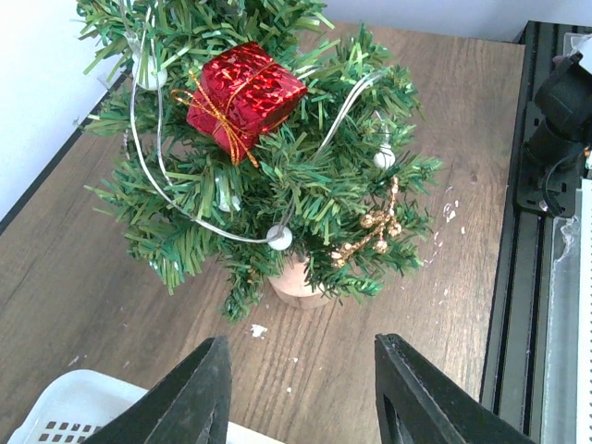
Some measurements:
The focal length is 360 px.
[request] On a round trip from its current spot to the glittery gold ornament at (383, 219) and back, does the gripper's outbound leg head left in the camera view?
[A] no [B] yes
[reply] [A] no
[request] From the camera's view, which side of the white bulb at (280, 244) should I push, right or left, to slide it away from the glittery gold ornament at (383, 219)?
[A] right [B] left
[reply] [A] right
